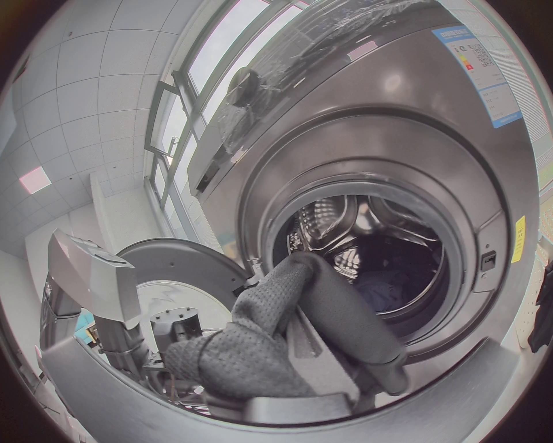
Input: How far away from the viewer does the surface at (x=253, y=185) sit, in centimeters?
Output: It's roughly 23.7cm from the lens.
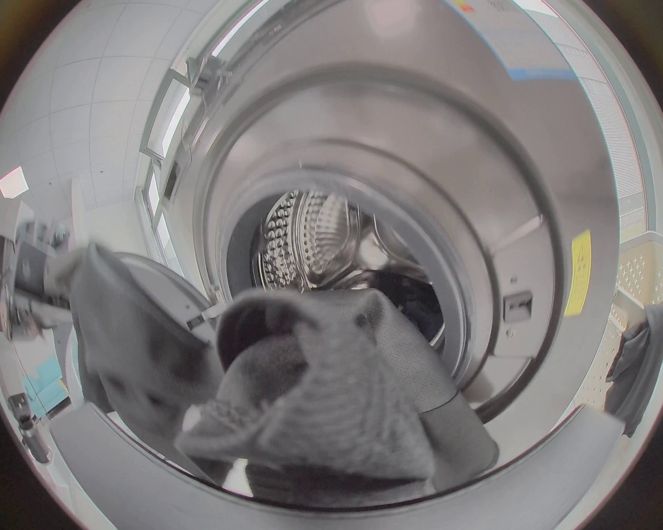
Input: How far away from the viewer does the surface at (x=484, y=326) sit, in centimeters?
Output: It's roughly 10.2cm from the lens.
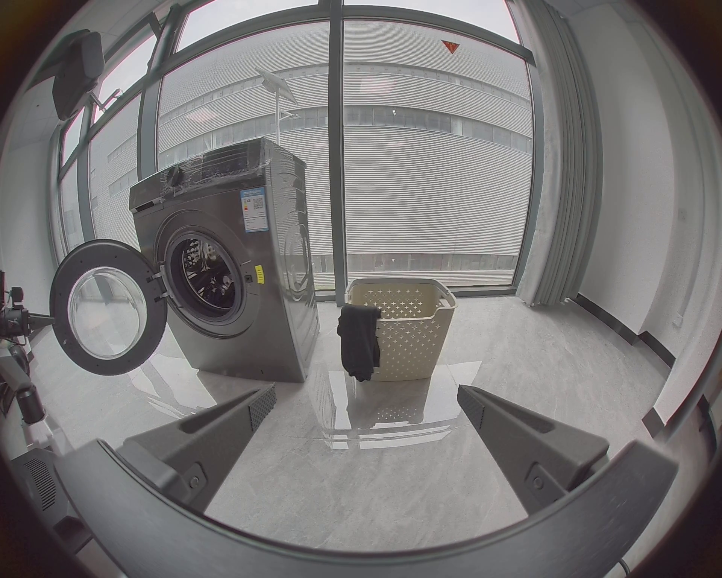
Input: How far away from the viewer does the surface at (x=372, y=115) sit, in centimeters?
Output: It's roughly 91.2cm from the lens.
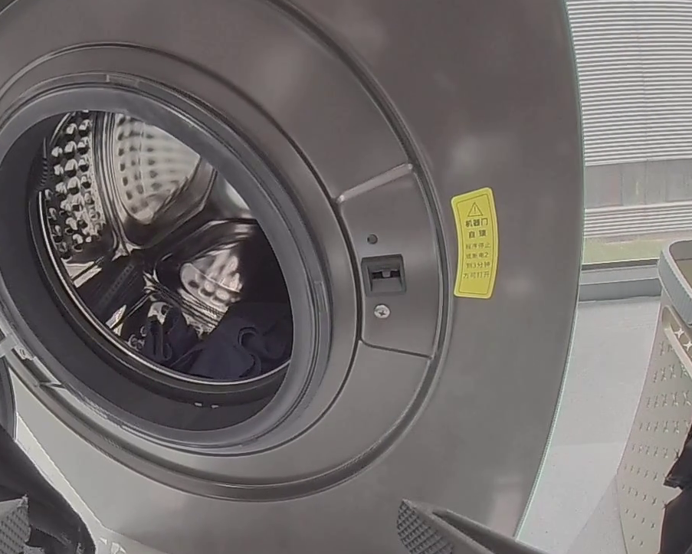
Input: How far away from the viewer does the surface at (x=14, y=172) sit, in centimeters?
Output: It's roughly 24.2cm from the lens.
